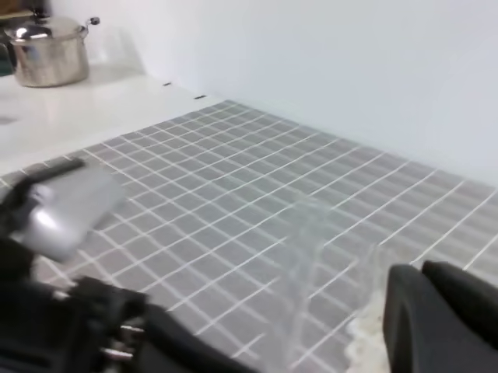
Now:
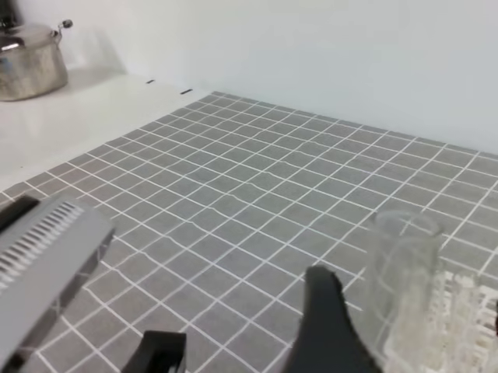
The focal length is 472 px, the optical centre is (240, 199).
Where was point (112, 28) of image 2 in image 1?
[136, 30]
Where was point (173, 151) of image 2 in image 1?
[183, 149]
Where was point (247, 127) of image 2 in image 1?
[253, 135]
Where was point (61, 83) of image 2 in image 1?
[82, 76]
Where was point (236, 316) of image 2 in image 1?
[227, 298]
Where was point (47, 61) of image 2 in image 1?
[72, 54]
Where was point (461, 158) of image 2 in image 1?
[448, 183]
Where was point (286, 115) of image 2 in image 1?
[292, 128]
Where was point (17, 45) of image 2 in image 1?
[45, 35]
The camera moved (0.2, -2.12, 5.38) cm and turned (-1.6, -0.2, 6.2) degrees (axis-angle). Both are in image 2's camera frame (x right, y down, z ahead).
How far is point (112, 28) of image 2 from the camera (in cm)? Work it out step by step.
Same point in image 1: (136, 30)
Lens distortion: small
Without the rotation = (136, 30) rotated by (1.6, 0.2, -6.2) degrees = (118, 27)
Parallax in x = 118 - 112 = 6 px, too small to triangulate
Depth by eye ≈ 122.7 cm
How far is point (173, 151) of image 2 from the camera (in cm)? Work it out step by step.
Same point in image 1: (183, 149)
Lens distortion: small
Without the rotation = (183, 149) rotated by (1.6, 0.2, -6.2) degrees = (179, 142)
Parallax in y = 142 - 151 = -9 px, too small to triangulate
Depth by eye ≈ 81.7 cm
